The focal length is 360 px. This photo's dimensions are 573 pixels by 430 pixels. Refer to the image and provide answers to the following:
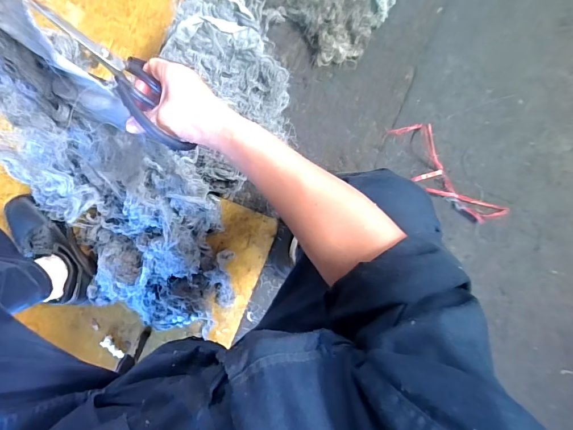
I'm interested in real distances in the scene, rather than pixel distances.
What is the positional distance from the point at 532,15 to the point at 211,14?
2.864 ft

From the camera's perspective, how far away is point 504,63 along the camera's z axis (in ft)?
2.999

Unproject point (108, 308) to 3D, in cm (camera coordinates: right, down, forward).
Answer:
(-39.8, 20.9, 79.7)

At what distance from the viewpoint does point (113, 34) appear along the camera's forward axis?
2.655 feet

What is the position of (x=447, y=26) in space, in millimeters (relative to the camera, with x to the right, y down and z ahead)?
(408, -477, 902)

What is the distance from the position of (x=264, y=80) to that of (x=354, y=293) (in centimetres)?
57.6

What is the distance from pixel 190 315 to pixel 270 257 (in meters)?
0.213

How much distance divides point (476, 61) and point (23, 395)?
3.628 feet

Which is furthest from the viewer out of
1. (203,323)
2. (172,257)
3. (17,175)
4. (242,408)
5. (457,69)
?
(457,69)

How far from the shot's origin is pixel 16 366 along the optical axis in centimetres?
39.6

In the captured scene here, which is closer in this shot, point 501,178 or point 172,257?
point 172,257

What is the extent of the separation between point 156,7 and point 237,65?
0.293 metres

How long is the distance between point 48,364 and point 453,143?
93.1cm

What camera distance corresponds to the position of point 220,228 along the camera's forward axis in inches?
30.83

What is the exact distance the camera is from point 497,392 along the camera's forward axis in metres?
0.202

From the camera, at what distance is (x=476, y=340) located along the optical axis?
24.9cm

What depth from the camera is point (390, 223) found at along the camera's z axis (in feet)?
1.039

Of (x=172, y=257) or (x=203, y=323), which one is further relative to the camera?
(x=203, y=323)

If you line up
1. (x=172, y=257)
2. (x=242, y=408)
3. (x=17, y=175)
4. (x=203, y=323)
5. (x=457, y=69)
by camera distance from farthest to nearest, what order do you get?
(x=457, y=69)
(x=203, y=323)
(x=172, y=257)
(x=17, y=175)
(x=242, y=408)

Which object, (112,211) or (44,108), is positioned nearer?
(44,108)

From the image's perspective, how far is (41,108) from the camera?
13.52 inches

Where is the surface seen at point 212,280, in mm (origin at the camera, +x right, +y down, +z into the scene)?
(-160, 142, 774)

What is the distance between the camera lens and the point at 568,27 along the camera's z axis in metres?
0.991
